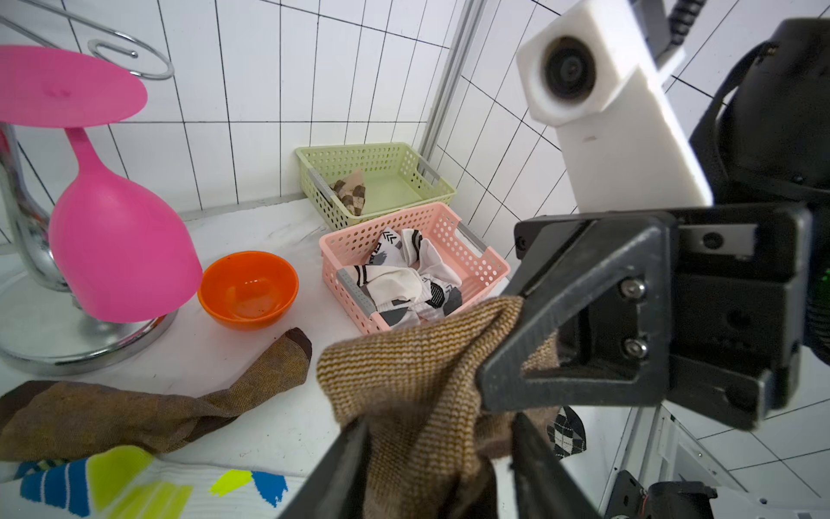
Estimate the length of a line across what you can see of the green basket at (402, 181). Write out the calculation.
True size ≈ 30.7 cm
Edges: (304, 191), (434, 169)
Size in pixels = √((434 − 304)² + (191 − 169)²) = 132 px
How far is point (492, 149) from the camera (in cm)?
68.1
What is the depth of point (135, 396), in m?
0.282
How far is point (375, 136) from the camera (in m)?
0.686
